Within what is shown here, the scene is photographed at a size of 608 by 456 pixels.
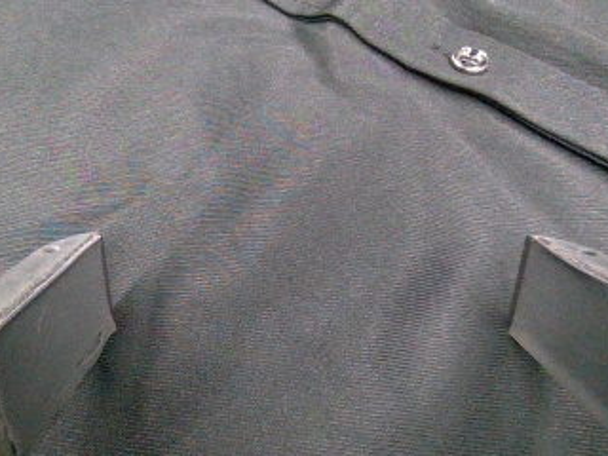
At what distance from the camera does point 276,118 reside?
11.9cm

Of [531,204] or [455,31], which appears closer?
[531,204]

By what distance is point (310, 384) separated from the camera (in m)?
0.089

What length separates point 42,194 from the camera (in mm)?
104

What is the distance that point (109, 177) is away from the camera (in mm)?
108

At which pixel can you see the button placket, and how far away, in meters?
(470,59), 0.132 meters

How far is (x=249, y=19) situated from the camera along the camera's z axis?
137mm

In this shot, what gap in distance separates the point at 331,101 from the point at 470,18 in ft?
0.195

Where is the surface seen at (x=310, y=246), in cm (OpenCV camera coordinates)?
(0.1, 0.4, 10.3)

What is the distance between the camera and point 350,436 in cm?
8.5

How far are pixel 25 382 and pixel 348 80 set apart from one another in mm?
111

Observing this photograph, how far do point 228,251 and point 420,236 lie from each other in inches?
1.89

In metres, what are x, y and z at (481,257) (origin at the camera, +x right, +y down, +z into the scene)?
(0.043, 0.007, 0.105)

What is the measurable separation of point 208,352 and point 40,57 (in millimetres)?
108

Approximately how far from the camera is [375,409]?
8.8cm

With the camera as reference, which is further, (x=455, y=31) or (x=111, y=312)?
(x=455, y=31)

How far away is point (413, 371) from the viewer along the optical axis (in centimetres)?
9.2
